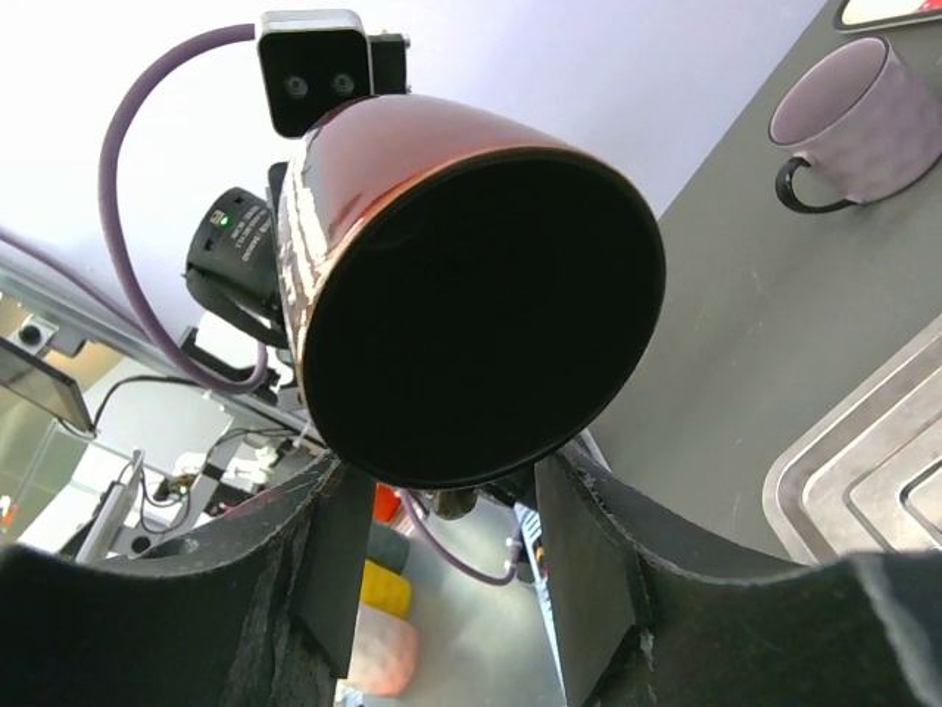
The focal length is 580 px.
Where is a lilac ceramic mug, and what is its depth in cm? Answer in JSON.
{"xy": [858, 121], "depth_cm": 38.8}
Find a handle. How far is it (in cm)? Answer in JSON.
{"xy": [786, 176], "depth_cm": 42.3}
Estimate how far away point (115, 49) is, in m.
0.62
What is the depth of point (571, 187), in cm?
10.5
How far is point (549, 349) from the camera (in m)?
0.13
